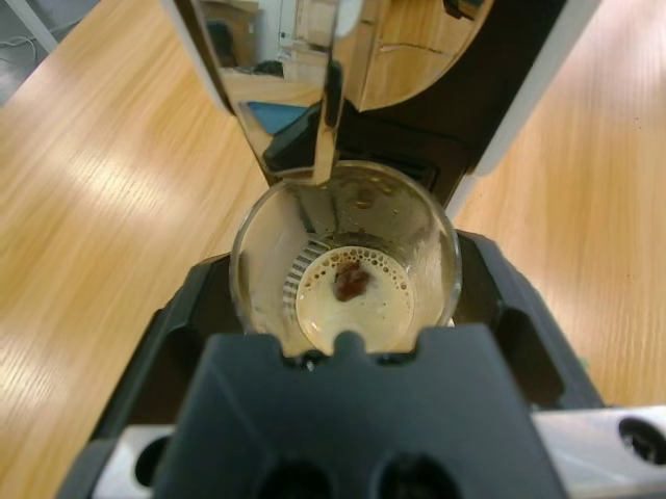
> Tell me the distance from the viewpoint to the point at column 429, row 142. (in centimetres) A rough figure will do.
10 centimeters
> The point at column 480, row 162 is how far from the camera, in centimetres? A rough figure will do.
10 centimeters
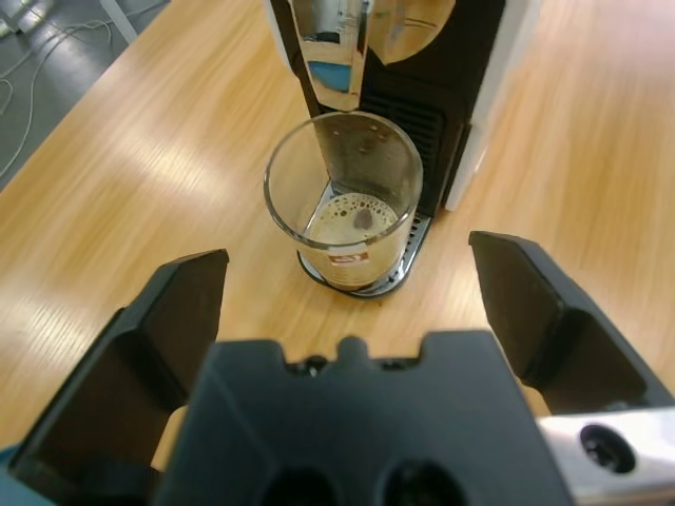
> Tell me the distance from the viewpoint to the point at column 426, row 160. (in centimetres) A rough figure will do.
17 centimeters
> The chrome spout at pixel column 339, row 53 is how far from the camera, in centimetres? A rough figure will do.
11 centimeters
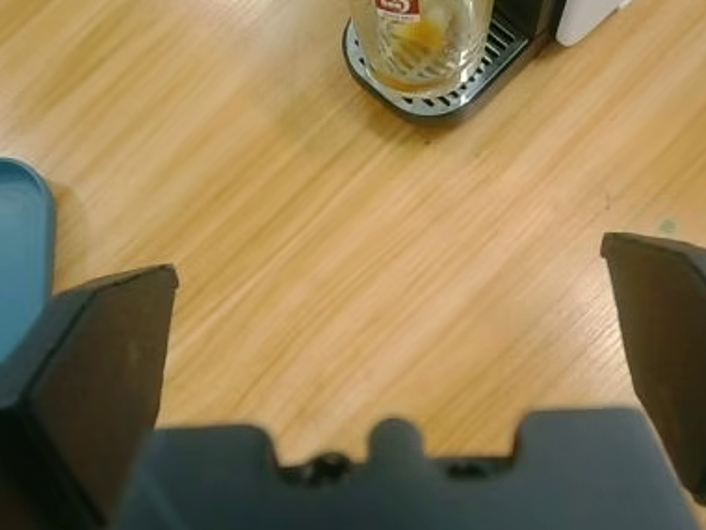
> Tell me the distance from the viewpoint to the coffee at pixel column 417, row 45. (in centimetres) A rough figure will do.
25 centimeters
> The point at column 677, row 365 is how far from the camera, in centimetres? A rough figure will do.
9 centimeters
